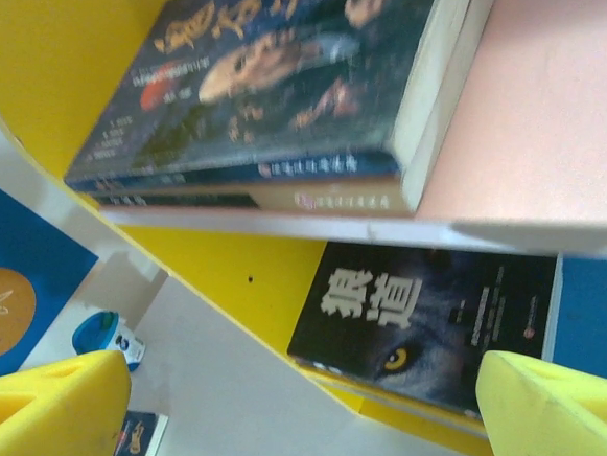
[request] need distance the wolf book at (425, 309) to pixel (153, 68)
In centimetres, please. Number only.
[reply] 27.3
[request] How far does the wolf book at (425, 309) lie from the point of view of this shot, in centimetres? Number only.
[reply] 34.6
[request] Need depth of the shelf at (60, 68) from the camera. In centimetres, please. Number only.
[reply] 23.3
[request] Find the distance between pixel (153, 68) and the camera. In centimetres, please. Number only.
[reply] 24.3
